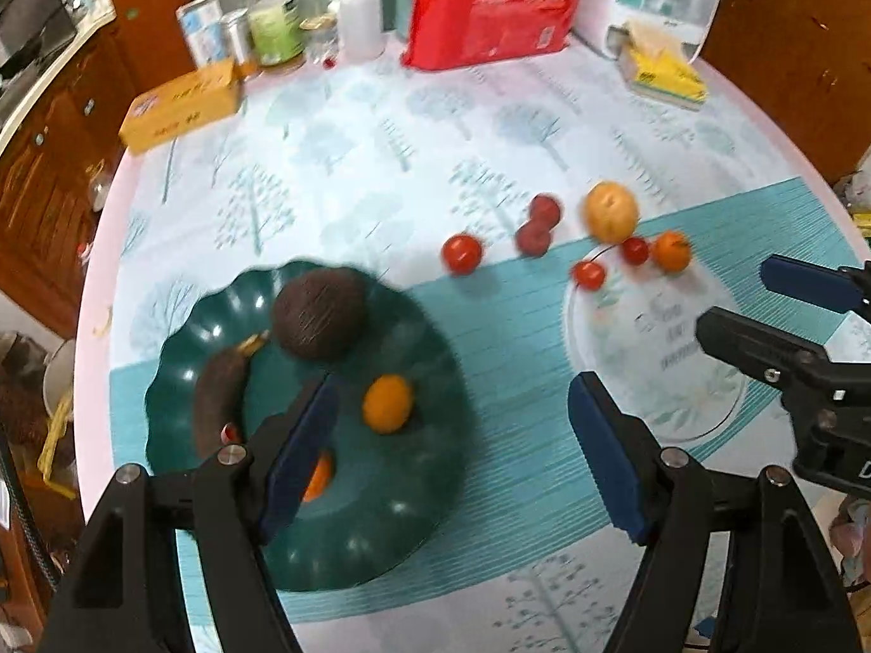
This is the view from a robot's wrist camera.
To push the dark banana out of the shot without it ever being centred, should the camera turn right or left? Right
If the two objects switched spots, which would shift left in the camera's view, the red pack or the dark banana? The red pack
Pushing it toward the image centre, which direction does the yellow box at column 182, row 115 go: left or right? Right
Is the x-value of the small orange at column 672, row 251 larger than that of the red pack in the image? Yes
